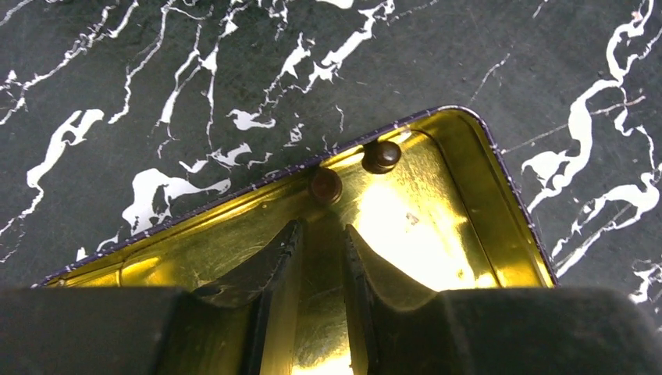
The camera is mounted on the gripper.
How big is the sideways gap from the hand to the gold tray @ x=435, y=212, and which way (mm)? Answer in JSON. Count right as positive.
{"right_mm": 55}
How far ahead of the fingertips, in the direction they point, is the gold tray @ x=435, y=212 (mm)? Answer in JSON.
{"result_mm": 13}
